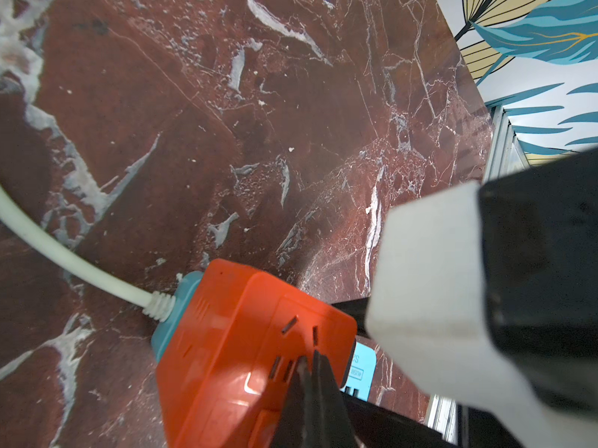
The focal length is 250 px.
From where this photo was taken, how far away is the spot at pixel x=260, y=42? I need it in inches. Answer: 8.0
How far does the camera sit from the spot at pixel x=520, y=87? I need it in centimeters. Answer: 45.2
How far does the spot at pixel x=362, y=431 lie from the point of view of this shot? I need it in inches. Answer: 4.0
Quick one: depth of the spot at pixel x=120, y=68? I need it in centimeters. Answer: 15.2
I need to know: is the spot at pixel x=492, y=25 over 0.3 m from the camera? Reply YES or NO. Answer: YES
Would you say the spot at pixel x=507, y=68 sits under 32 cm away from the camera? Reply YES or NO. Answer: NO
